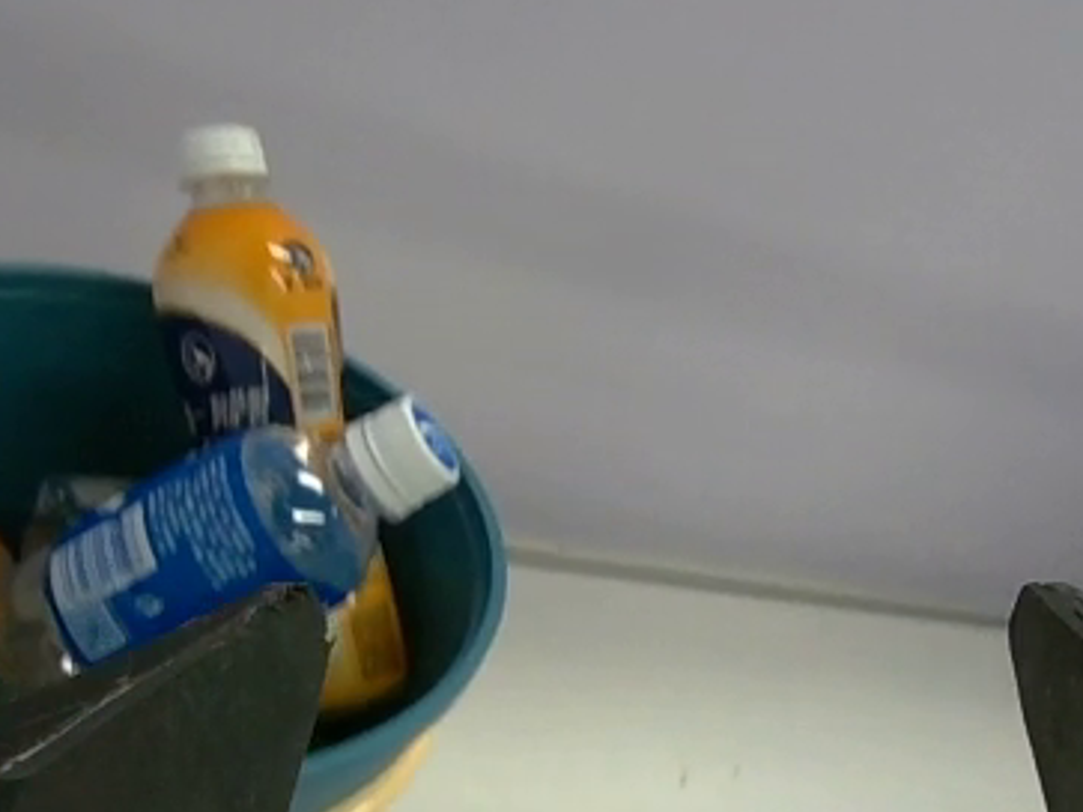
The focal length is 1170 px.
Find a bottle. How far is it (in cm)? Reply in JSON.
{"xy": [240, 288], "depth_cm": 39.9}
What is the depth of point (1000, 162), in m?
0.815
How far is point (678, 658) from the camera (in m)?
0.864
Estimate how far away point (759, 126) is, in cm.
74.7
